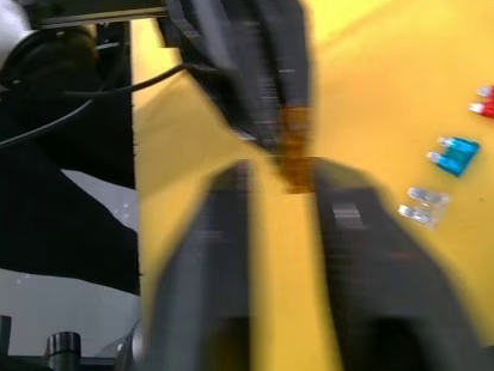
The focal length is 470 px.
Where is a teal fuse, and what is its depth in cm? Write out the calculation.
Pixel: (459, 153)
Edges: (443, 168), (462, 139)
Apparent size = sqrt((462 - 443)^2 + (168 - 139)^2) = 35 px
Physical size: about 1.7 cm
Depth = focal length * physical size / apparent size = 470 * 1.7 / 35 = 22.8 cm
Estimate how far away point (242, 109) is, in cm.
11.1
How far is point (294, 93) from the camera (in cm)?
10.6
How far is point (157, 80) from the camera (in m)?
0.388
